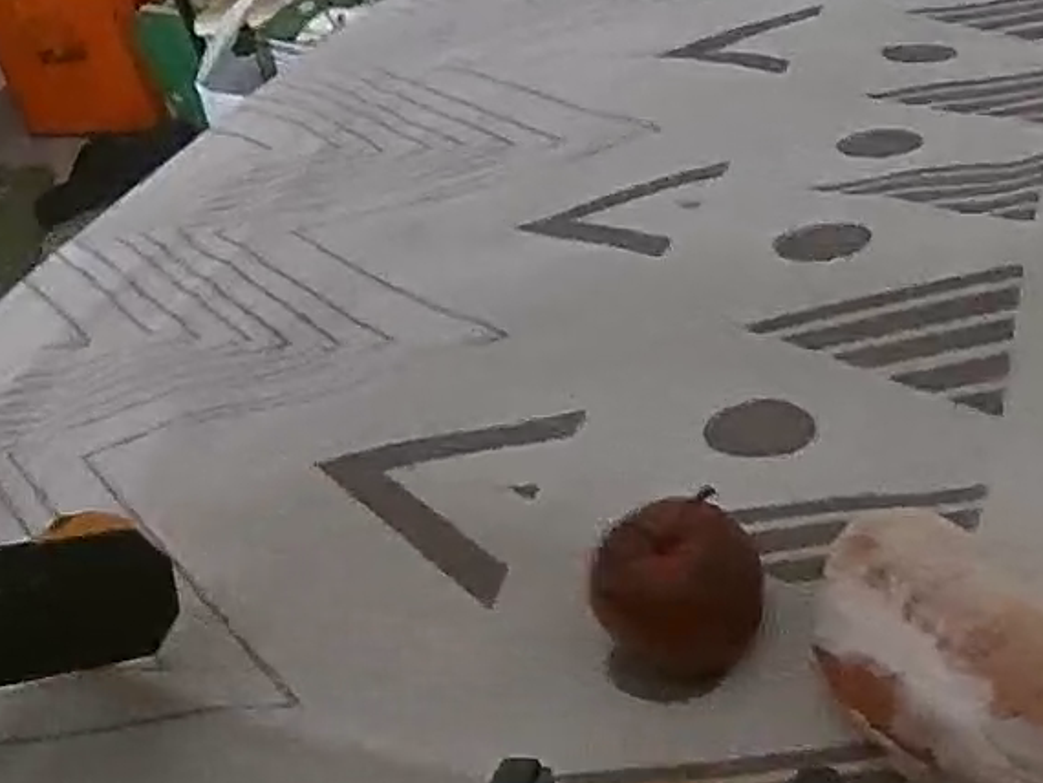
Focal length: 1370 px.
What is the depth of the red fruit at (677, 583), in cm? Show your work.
True size ≈ 2.6 cm
Opposite edges: (617, 524), (746, 652)
Size in pixels = √((746 - 617)² + (652 - 524)²) = 182 px
Depth = focal length × true size / size in pixels = 1370 × 2.6 / 182 = 19.6 cm
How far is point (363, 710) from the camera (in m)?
0.204
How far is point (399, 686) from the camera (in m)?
0.206
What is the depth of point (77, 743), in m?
0.209
